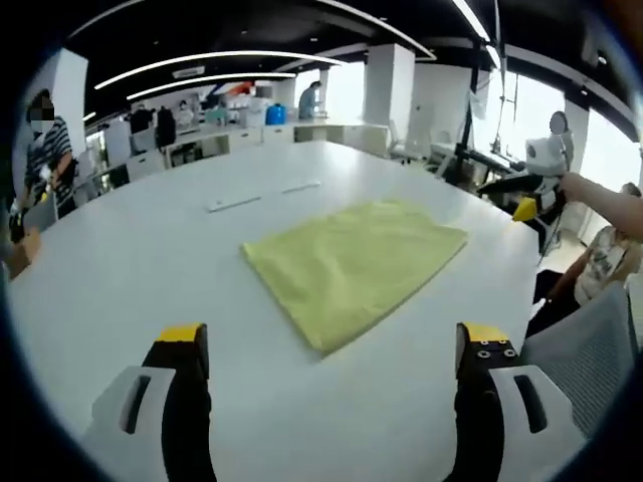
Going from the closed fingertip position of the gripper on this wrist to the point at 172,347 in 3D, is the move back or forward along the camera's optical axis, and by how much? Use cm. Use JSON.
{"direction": "back", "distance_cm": 5.9}

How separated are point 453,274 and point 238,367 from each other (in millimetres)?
320

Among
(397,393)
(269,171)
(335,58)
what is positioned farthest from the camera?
(335,58)

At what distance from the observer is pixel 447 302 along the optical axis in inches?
9.71

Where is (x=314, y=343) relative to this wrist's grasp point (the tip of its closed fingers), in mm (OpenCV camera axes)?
(-13, 60, 74)

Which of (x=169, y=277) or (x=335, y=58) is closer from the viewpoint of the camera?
(x=169, y=277)

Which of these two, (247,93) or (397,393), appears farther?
(247,93)

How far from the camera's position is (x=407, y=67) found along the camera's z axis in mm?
3019

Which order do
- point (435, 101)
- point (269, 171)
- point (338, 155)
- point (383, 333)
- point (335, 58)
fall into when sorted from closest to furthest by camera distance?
point (383, 333) → point (269, 171) → point (338, 155) → point (435, 101) → point (335, 58)

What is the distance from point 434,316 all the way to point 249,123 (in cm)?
247.5

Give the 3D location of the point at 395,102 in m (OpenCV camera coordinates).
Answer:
(1.232, -2.519, 3.313)

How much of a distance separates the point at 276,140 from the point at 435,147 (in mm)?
1771

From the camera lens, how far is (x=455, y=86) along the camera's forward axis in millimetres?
2876

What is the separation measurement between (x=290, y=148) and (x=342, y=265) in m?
0.86

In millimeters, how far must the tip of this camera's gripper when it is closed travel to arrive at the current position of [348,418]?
111

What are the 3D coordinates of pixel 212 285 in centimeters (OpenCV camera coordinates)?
(-15.9, 6.7, 25.1)

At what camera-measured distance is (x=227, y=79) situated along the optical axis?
4202 millimetres

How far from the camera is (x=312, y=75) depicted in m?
4.92

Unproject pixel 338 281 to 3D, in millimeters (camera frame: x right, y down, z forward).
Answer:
(10, 58, 271)

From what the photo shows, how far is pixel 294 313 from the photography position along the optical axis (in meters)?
0.23

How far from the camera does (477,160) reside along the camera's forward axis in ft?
2.16

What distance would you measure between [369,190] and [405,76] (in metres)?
4.18

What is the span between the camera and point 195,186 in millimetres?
551

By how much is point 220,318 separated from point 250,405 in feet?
0.35

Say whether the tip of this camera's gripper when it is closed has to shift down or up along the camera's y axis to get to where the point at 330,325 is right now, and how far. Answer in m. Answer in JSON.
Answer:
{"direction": "down", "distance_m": 0.046}

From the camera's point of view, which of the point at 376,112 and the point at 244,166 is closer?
the point at 244,166

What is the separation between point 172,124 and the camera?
146.1 centimetres
